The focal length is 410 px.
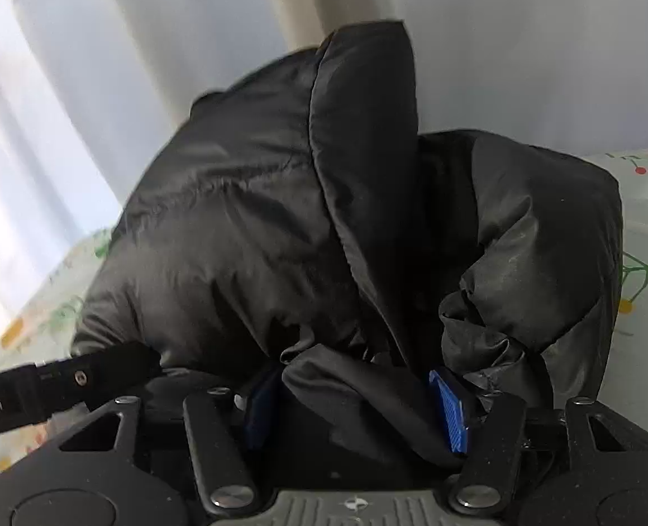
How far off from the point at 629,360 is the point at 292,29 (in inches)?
17.34

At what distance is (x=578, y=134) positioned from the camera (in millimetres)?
434

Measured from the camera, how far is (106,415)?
0.078 m

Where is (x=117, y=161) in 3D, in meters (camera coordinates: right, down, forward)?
(-0.331, -0.164, 0.603)

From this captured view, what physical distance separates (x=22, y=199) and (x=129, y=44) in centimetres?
44.4

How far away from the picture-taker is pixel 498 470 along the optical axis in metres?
0.060

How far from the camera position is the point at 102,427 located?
0.076 metres

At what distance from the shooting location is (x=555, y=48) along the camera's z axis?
37.5 cm

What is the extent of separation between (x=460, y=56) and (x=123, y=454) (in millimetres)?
480

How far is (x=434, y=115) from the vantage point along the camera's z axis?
47.3 centimetres

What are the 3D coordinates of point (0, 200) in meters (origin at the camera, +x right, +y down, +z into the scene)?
(-0.679, -0.139, 0.680)

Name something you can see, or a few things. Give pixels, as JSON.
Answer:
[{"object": "jacket", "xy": [250, 210]}]

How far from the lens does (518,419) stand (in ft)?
0.248

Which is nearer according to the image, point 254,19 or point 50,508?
point 50,508

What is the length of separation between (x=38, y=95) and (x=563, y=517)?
0.776 meters

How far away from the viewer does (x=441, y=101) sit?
1.505 feet

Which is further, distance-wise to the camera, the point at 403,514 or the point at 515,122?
the point at 515,122
